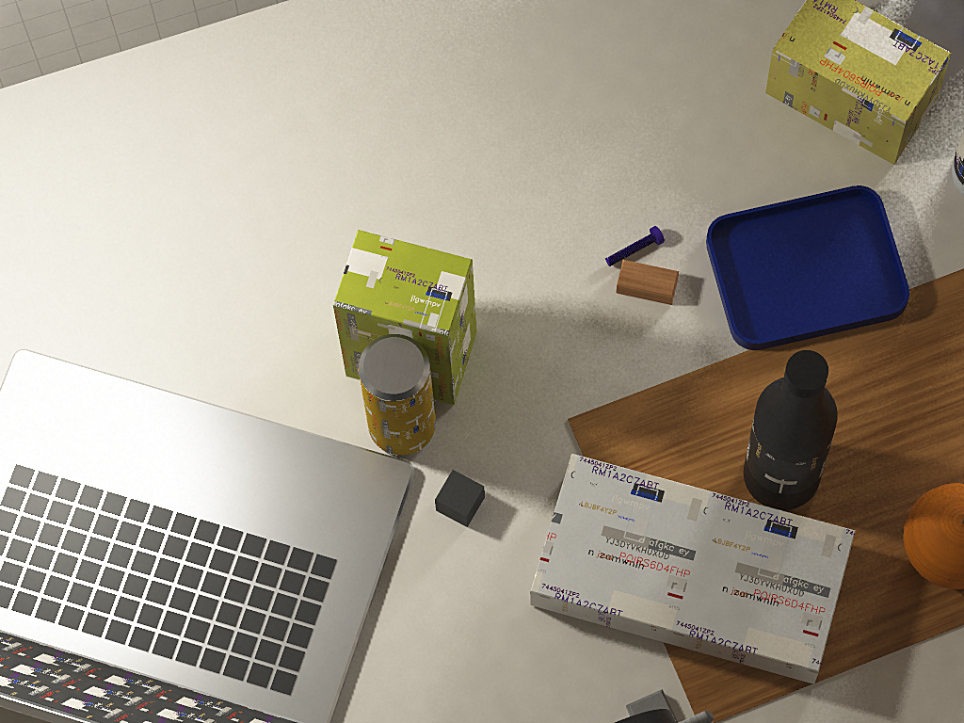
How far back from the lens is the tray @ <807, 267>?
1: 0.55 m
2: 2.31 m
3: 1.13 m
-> 2: 2.31 m
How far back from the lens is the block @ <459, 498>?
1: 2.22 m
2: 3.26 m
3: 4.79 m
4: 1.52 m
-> 1: 2.22 m
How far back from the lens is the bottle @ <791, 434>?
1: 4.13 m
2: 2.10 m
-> 2: 2.10 m
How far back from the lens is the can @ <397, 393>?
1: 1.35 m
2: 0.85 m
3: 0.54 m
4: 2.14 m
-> 4: 2.14 m
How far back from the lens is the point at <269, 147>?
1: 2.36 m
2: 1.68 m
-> 1: 2.36 m
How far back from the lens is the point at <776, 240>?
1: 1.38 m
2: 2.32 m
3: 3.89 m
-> 2: 2.32 m
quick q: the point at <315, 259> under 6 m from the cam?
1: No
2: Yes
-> 2: Yes
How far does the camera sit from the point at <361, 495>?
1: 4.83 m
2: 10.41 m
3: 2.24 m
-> 3: 2.24 m
